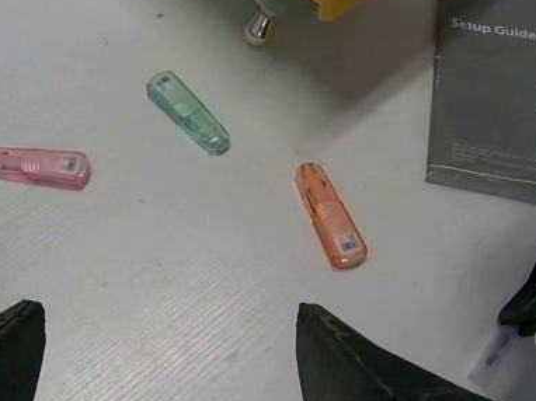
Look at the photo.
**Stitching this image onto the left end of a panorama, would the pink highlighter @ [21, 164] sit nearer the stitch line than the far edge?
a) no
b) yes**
a

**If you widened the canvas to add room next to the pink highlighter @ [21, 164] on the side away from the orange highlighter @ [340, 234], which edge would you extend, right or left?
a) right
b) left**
b

